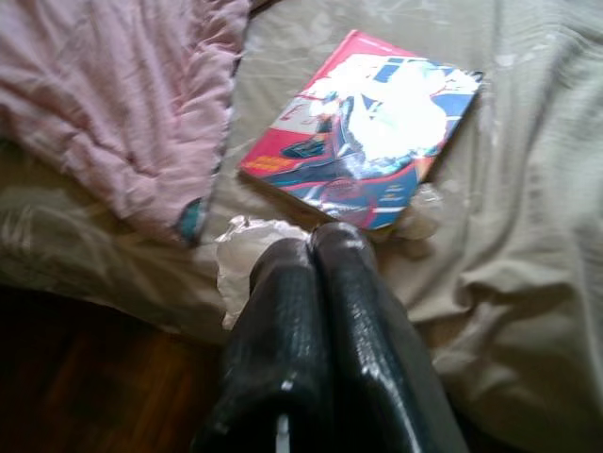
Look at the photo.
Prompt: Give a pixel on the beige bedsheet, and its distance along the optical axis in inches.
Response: (527, 237), 11.9 in

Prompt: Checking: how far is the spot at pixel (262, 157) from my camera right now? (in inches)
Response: 13.3 in.

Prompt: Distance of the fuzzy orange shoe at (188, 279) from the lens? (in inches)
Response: I can't tell, because I don't see any fuzzy orange shoe.

